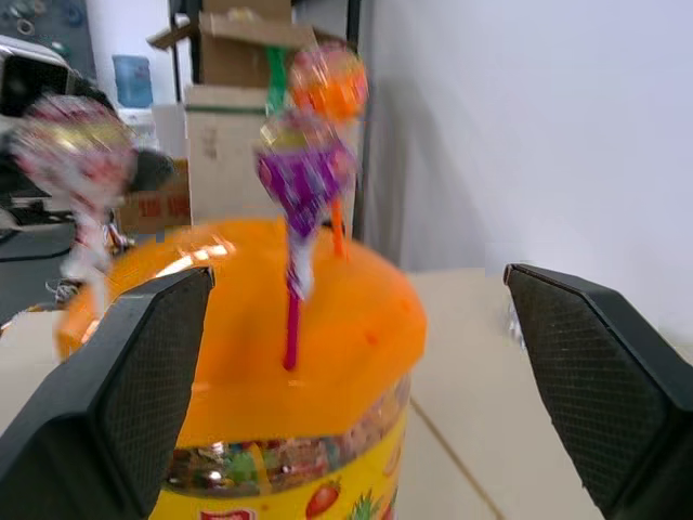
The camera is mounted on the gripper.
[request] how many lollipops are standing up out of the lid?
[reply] three lollipops
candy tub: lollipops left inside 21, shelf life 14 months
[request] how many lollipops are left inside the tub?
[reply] there are 21 lollipops left inside the tub.
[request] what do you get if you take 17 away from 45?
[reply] 45 minus 17 is 28.
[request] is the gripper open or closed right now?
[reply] the gripper is open.
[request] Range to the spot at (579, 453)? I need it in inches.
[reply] 2.9 in
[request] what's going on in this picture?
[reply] a gripper is reaching toward wrapped lollipops stuck in the orange lid of a big candy tub on a pale table, with boxes in the background.
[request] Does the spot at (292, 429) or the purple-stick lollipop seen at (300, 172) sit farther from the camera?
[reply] The spot at (292, 429)
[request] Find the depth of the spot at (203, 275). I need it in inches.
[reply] 3.9 in
